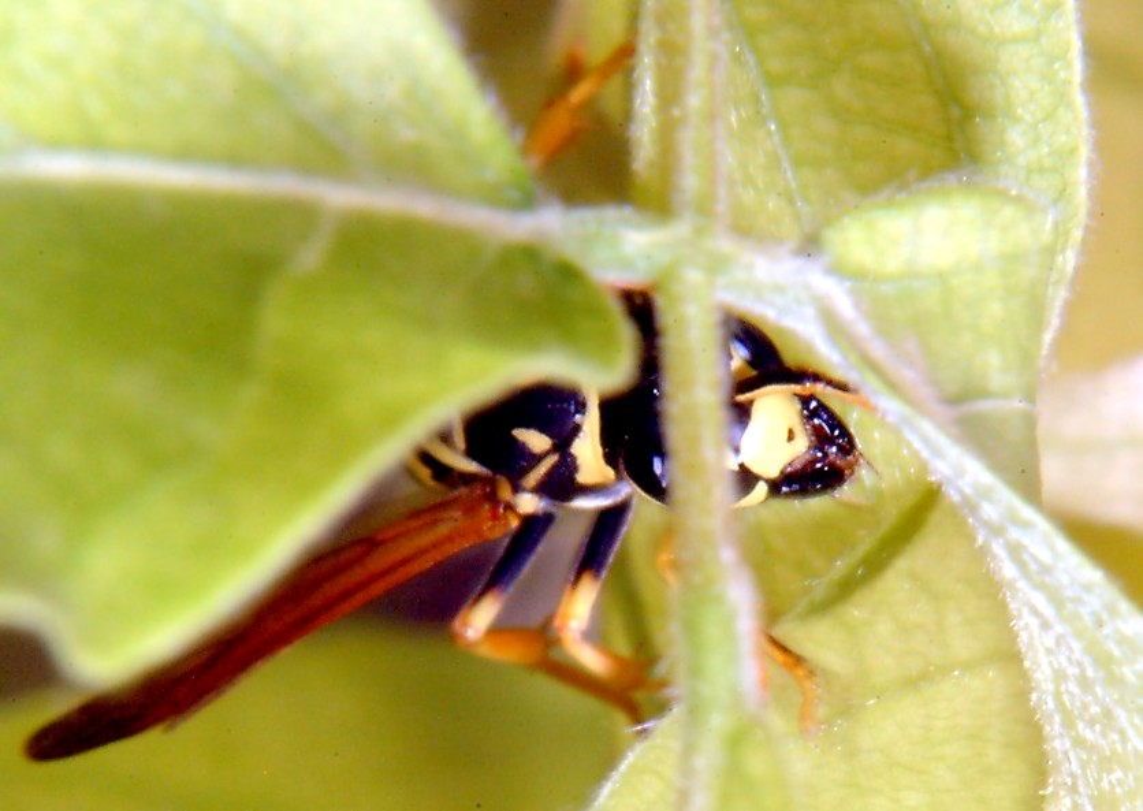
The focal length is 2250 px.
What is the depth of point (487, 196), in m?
0.04
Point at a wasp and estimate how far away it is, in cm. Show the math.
Position in the image: (518, 505)
Edge pixels: (26, 744), (846, 389)
Size in pixels = sqrt((846 - 26)^2 + (744 - 389)^2) = 894 px
True size: about 1.9 cm
Distance = focal length * true size / size in pixels = 2250 * 1.9 / 894 = 4.8 cm
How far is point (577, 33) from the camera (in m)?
0.06
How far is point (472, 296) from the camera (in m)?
0.03
